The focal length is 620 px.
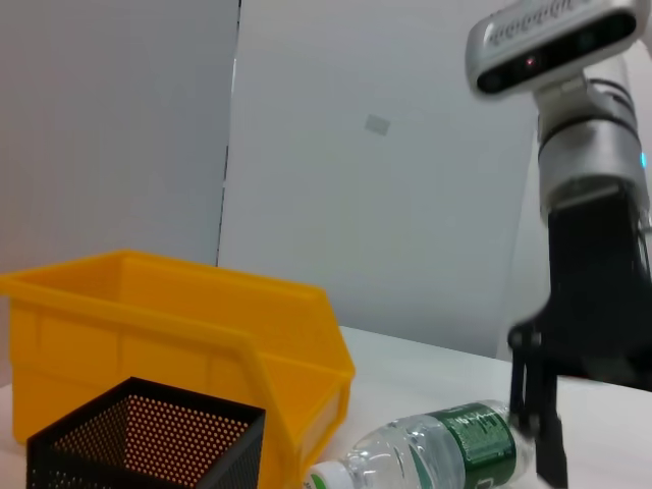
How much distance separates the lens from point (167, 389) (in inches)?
11.69

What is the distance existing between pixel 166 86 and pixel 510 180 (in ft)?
1.452

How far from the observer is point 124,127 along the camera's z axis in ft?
2.045

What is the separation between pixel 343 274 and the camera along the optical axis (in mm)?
859

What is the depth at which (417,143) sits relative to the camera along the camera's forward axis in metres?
0.816

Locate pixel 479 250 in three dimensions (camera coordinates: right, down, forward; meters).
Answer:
(0.213, 0.004, 0.827)

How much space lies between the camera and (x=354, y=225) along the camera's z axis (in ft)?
2.775

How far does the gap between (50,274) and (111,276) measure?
0.221 ft

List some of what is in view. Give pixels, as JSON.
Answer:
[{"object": "black mesh pen holder", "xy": [143, 449]}]

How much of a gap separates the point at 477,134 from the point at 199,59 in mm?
360

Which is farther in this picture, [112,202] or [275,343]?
[112,202]

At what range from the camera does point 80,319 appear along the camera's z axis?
39.4 centimetres

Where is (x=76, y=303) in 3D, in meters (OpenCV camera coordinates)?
(-0.151, 0.035, 0.390)

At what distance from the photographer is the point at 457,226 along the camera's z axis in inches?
32.51

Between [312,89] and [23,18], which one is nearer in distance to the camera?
[23,18]

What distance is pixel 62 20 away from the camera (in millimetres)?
519

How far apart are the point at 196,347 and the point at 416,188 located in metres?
0.520

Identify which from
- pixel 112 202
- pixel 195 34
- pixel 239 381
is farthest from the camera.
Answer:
pixel 195 34
